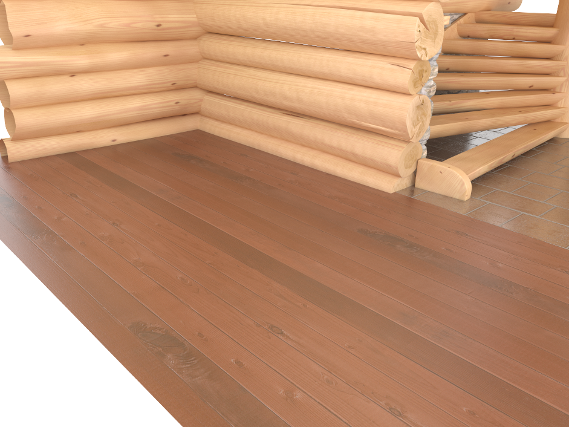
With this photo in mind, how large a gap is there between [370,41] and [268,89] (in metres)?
1.47

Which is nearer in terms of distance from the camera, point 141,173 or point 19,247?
point 19,247

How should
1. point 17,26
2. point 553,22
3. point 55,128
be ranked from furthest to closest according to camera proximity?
point 553,22, point 55,128, point 17,26

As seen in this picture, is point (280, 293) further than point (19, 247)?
No

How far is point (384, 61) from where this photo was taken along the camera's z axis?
15.5 ft

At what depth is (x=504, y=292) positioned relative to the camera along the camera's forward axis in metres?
3.36

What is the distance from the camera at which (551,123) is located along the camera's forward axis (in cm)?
677

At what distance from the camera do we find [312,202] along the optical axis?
15.3ft

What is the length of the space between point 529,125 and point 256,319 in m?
5.11

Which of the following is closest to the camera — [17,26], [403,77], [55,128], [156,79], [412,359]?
[412,359]

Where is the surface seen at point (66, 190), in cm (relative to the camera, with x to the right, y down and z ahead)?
(-196, -20, 480)

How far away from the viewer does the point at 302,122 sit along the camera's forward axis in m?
5.67

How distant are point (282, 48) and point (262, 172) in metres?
1.33

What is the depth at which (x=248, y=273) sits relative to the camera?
3503 mm

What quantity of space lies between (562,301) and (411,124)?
198 cm

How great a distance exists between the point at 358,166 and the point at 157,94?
9.03 ft

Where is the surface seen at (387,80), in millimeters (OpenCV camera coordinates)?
(890, -1155, 4680)

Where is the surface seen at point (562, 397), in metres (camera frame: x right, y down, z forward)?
(1.29, 0.85, 2.50)

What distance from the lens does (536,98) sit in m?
6.57

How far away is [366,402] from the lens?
95.8 inches

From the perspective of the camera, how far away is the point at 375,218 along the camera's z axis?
14.4ft

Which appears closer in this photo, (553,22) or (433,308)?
(433,308)

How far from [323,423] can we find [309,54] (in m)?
3.88
